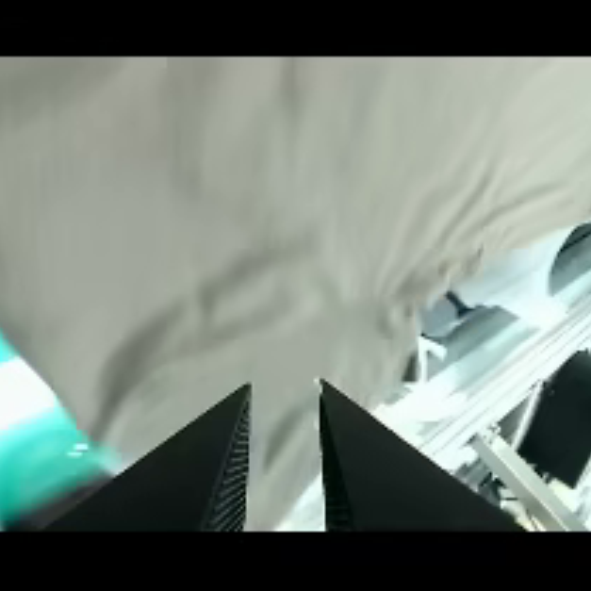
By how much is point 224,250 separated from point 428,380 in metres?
0.286

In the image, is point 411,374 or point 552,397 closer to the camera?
point 411,374

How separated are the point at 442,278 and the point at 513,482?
22.6cm

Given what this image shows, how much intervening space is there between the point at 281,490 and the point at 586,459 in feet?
1.394

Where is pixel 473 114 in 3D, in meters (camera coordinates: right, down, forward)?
(0.106, -0.108, 0.410)

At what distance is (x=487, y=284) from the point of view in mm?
583

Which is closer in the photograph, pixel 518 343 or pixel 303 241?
pixel 303 241

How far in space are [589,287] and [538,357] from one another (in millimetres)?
108

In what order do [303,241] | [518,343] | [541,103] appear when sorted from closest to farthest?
1. [303,241]
2. [541,103]
3. [518,343]

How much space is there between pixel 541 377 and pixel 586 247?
15.2cm

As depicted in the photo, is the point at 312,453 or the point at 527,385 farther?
the point at 527,385

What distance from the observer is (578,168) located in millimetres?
578

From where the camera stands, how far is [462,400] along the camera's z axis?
2.014 feet

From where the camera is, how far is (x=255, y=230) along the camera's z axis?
0.306 metres

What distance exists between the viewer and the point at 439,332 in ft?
1.810

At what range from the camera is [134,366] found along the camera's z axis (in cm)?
29.2

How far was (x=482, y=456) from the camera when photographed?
620 mm

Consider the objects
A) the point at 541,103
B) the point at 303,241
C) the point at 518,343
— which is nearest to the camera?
the point at 303,241

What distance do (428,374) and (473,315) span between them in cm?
8.8

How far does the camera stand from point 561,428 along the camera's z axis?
73.3 centimetres

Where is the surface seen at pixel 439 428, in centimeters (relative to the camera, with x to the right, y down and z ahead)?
(12.8, 11.8, 60.5)

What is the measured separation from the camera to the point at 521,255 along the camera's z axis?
60.7 cm

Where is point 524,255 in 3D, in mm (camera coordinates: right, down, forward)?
(204, -35, 611)
